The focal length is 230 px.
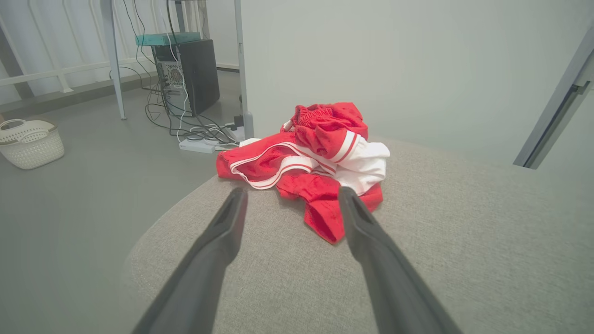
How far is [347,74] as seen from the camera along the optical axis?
75.4 centimetres

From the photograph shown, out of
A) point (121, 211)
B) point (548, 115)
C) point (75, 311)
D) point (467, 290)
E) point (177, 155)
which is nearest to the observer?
point (467, 290)

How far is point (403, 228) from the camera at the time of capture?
0.851 ft

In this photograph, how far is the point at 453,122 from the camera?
683mm

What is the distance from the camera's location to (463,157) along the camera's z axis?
418mm

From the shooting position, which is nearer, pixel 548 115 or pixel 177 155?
pixel 548 115

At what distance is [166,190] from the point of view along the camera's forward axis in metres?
0.911

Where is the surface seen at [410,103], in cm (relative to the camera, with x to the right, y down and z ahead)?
(36.1, -17.6, 71.2)

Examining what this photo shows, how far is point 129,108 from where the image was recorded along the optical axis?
160.6cm

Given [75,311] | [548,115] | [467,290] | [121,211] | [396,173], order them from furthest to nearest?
1. [121,211]
2. [548,115]
3. [75,311]
4. [396,173]
5. [467,290]

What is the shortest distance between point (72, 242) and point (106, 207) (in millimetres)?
163

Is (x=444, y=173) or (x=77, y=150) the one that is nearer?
(x=444, y=173)

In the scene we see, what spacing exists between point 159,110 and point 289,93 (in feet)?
3.918

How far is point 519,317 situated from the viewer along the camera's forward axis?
178 millimetres

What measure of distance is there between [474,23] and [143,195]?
3.927 feet

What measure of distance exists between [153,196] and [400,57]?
0.989m

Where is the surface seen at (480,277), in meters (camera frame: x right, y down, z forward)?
(0.175, 0.111, 0.208)

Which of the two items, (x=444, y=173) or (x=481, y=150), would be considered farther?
(x=481, y=150)

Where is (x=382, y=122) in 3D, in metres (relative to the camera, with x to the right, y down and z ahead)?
(0.296, -0.127, 0.779)

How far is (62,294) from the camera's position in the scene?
0.523 m

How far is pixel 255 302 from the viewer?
196 millimetres

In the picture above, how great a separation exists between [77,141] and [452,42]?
1.760 m

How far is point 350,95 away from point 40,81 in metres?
1.754
